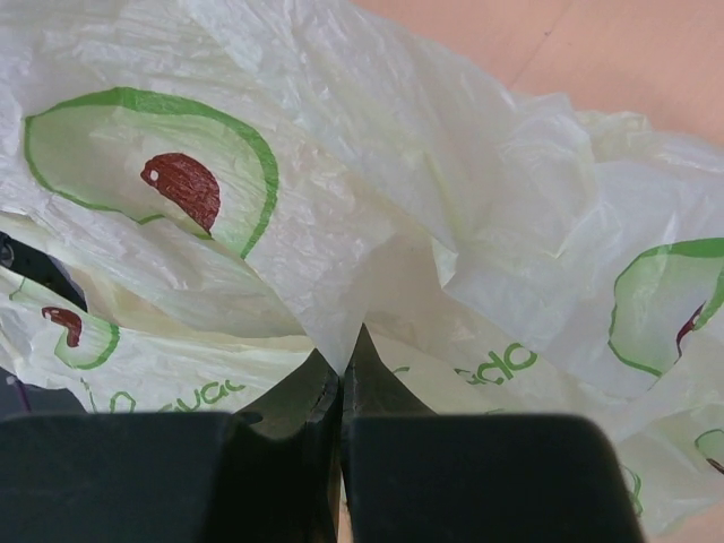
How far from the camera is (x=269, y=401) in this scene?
0.284 ft

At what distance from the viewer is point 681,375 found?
12.1 cm

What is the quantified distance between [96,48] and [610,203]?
14.2cm

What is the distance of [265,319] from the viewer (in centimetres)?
11.5

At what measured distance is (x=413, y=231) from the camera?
0.379 ft

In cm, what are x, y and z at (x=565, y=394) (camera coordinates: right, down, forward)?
(5.7, 3.4, 12.5)

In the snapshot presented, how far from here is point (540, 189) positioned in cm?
12.7

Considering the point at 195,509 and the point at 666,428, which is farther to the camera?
the point at 666,428

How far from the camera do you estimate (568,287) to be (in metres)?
0.121

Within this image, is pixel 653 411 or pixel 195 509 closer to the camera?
pixel 195 509

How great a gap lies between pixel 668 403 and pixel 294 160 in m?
0.119

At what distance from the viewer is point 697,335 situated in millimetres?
121

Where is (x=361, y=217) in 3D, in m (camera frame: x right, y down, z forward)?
(-0.001, -0.014, 0.109)

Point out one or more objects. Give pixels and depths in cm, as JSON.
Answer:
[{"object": "plastic bag", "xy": [451, 204], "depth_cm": 12.0}]

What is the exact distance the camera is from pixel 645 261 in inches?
4.79

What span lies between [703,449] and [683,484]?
12mm

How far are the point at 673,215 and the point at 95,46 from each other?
15.9 cm

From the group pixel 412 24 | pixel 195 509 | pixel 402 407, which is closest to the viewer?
pixel 195 509
